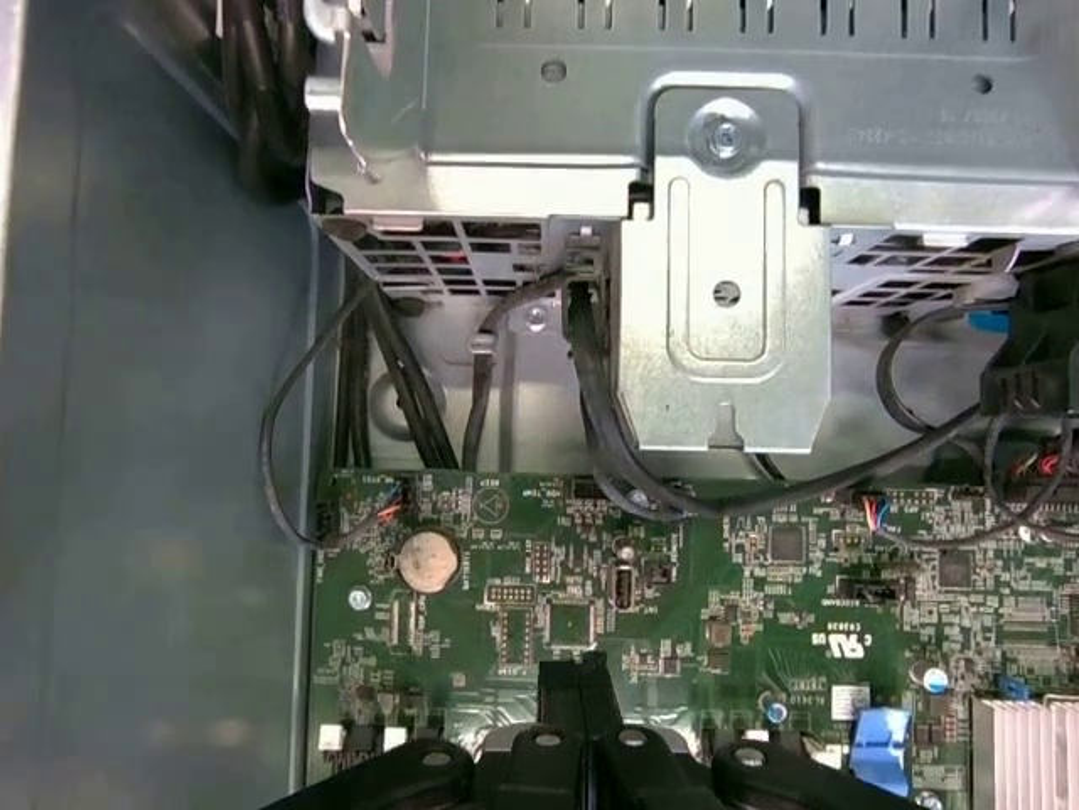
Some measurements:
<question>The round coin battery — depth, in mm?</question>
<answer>223</answer>
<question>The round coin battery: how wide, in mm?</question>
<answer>20</answer>
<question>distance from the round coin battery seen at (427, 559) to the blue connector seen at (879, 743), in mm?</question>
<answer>163</answer>
